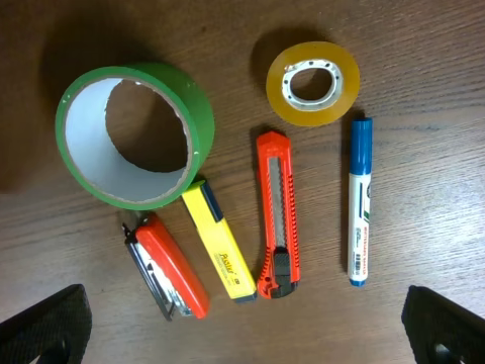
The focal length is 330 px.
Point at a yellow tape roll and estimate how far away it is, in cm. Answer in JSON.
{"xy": [311, 55], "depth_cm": 19.8}
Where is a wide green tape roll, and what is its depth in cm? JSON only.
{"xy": [136, 188], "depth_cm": 22.9}
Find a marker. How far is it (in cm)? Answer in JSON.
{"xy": [361, 125], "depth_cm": 21.8}
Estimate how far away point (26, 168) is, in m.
0.27
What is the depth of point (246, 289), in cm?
28.1
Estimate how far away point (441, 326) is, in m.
0.08
